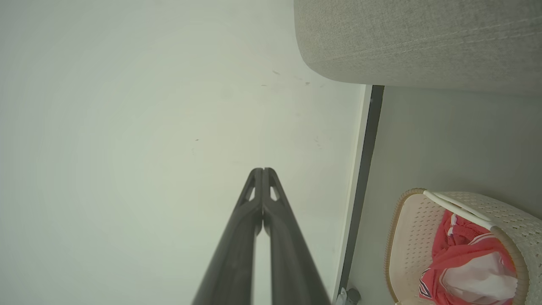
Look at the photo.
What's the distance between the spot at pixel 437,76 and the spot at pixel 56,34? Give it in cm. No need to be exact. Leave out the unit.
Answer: 82
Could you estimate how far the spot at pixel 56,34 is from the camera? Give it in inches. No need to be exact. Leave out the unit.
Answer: 20
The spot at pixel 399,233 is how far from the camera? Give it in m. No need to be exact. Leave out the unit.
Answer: 0.49
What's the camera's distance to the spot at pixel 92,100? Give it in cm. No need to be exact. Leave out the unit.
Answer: 57
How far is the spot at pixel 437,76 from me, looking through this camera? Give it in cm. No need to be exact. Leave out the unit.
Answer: 19
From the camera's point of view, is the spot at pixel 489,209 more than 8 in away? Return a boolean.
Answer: true
